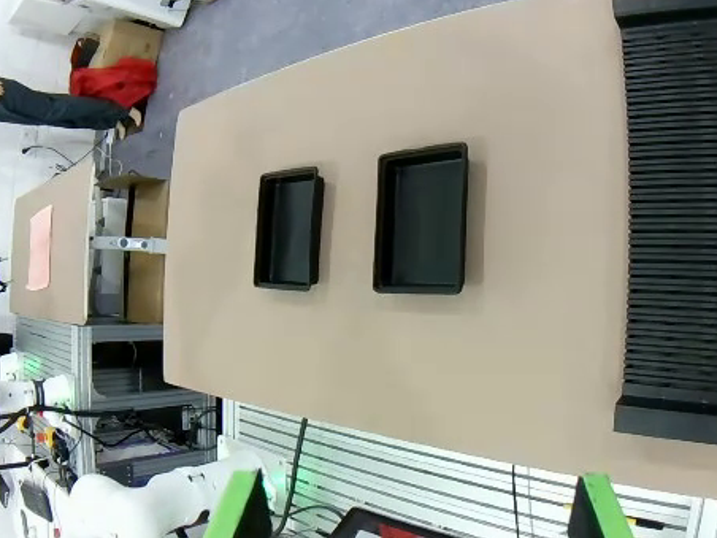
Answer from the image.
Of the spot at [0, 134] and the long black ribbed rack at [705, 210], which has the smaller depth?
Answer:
The long black ribbed rack at [705, 210] is closest.
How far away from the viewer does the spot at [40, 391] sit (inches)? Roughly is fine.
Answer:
72 inches or so.
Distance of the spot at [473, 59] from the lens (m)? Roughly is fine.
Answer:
About 0.72 metres from the camera.
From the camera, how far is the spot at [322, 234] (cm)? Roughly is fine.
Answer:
Somewhere near 88 centimetres.
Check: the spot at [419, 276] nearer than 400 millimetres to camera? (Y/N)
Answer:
N.
